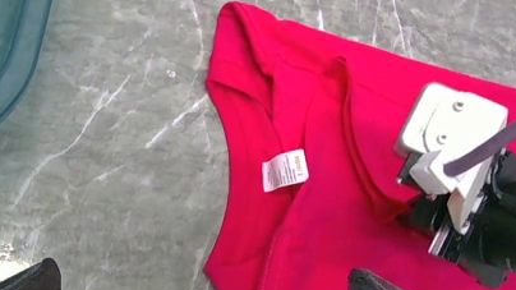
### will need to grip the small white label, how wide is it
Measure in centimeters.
In reality, the small white label is 2.5 centimetres wide.

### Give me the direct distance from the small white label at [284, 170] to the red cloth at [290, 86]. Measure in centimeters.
The red cloth at [290, 86] lies at a distance from the small white label at [284, 170] of about 8.7 centimetres.

